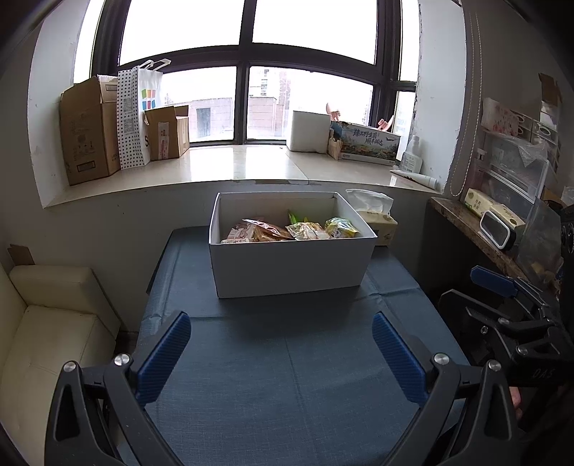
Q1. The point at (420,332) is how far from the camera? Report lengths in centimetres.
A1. 33.8 centimetres

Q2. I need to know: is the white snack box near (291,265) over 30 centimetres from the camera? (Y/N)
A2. Y

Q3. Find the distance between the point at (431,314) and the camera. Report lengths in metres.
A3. 0.372 metres

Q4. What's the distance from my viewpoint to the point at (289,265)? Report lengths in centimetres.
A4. 36.6 centimetres

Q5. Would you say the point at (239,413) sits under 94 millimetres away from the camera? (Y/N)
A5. N

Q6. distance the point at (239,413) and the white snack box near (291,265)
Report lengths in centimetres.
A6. 24.4 centimetres

